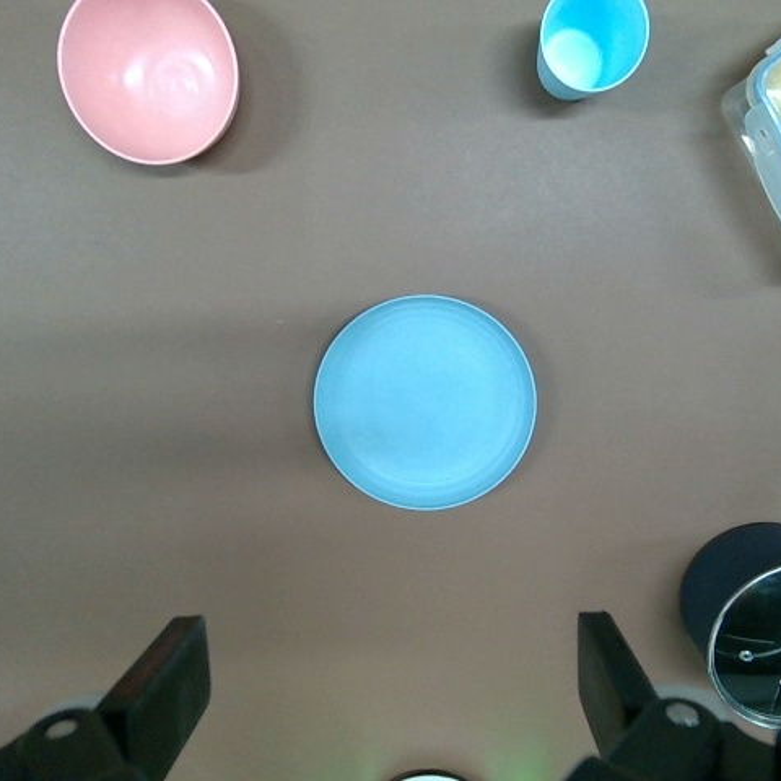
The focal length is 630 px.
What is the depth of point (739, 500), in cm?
61.0
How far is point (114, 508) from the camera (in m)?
0.61
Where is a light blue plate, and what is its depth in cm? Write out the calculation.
Pixel: (425, 402)
Edge pixels: (313, 402), (537, 402)
Size in the image = 537 - 313 = 224 px
Actual size ≈ 20.5 cm
Depth = focal length · actual size / size in the image = 630 · 20.5 / 224 = 57.7 cm
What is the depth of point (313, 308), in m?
0.57
